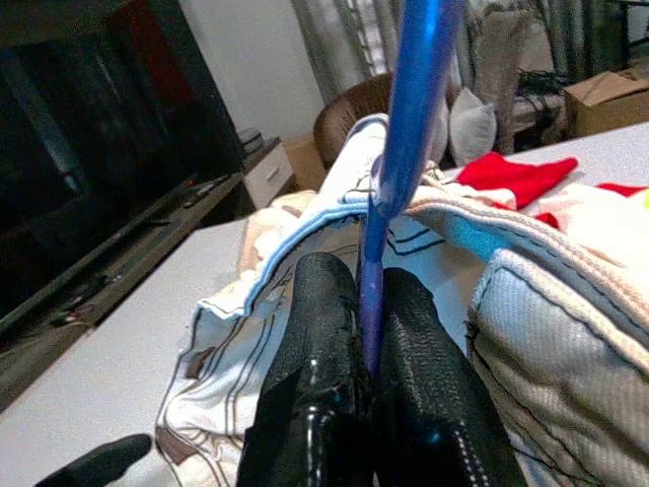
In camera coordinates, pixel (426, 376) has a depth of 6.1cm.
The depth of pixel (341, 319) is 7.1cm.
The estimated distance from pixel (401, 283) to pixel (599, 92) is 140.6cm.
